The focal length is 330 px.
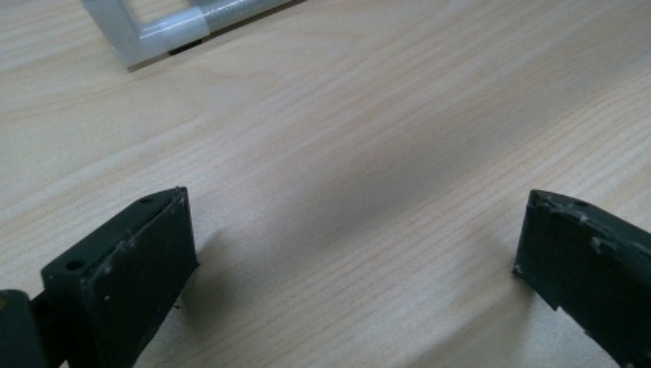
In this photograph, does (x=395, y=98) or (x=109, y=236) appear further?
(x=395, y=98)

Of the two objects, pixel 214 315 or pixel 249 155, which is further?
pixel 249 155

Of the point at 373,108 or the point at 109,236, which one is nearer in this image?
the point at 109,236

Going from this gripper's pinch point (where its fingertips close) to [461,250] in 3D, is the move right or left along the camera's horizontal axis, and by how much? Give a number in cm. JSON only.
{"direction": "right", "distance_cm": 3.1}

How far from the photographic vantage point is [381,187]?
0.11 metres

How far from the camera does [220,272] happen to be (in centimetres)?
9.8

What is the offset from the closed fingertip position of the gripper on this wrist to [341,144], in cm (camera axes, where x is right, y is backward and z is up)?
(-0.4, -0.5, 2.0)

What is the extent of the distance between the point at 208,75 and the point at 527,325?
137 millimetres

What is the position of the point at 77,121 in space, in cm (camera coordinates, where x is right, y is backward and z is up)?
(-9.1, -12.1, 2.3)

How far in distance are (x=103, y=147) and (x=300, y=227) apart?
7.6cm

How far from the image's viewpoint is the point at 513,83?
129 millimetres

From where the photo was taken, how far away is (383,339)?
90 millimetres

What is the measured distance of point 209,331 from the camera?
0.09 metres

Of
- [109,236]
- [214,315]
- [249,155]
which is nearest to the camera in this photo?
[109,236]

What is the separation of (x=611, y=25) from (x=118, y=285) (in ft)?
0.66

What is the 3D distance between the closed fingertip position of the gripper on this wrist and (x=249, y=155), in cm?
4.0

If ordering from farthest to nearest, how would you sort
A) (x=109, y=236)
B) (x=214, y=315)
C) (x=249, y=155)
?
(x=249, y=155) > (x=214, y=315) > (x=109, y=236)

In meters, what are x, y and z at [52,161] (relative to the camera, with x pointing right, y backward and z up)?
(-0.094, -0.114, 0.007)

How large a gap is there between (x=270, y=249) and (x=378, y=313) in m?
0.04

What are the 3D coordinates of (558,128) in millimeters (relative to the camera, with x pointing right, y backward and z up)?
(85, -120, 20)

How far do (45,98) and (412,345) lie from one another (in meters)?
0.15

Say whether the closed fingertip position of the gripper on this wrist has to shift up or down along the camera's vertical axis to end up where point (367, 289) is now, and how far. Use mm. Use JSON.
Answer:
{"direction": "down", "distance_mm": 24}

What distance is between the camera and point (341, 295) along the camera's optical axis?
0.10 m

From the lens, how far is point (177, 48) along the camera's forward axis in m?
0.14

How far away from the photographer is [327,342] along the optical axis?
3.53 inches

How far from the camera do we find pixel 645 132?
0.12m

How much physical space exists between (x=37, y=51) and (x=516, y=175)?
192mm
